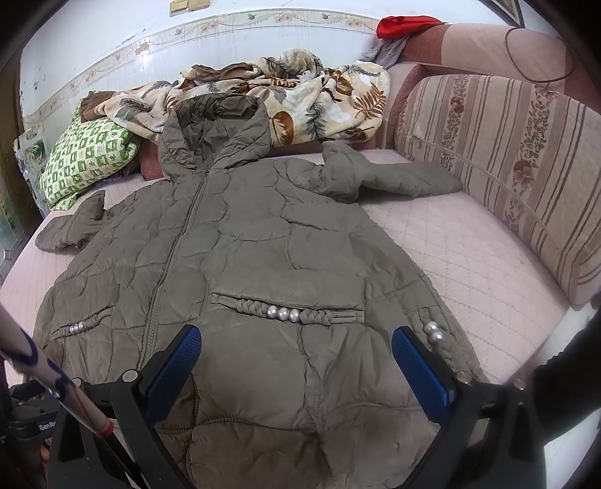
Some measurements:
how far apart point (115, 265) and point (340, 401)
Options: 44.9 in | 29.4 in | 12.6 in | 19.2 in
12.6 in
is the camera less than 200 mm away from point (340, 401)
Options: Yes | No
Yes
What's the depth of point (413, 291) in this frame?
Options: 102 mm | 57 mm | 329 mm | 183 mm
183 mm
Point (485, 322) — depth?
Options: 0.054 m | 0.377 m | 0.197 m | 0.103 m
0.197 m
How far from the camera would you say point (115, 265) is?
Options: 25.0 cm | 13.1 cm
25.0 cm
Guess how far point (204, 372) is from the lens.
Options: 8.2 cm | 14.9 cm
14.9 cm
